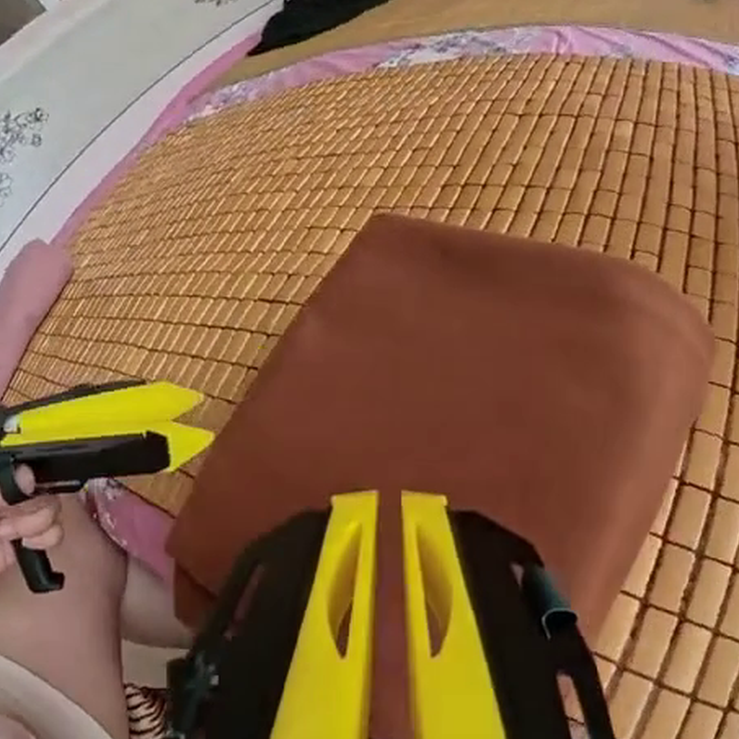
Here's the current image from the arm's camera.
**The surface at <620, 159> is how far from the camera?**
41.0 centimeters.

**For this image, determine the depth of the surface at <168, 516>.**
38.7 centimeters.

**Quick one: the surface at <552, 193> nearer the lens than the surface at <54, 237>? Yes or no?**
Yes.

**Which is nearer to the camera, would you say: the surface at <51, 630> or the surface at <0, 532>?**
The surface at <0, 532>.

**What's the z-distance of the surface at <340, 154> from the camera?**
60.9 centimeters.

